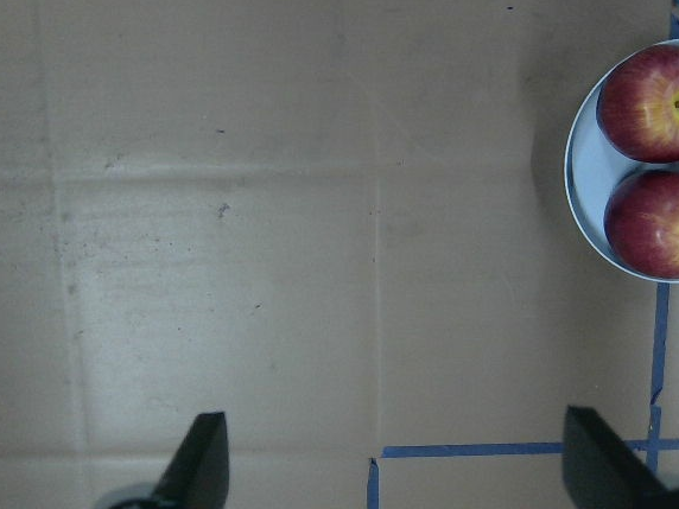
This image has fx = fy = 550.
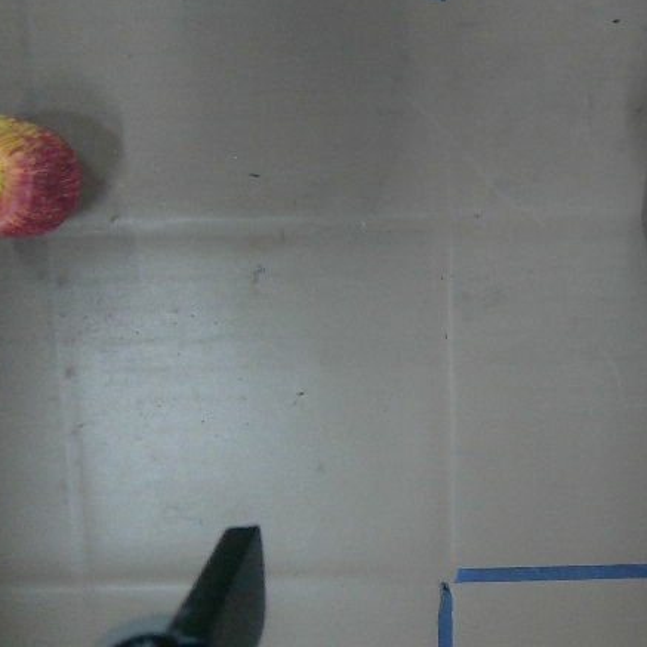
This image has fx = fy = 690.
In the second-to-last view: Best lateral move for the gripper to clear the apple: left.
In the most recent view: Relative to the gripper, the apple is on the left.
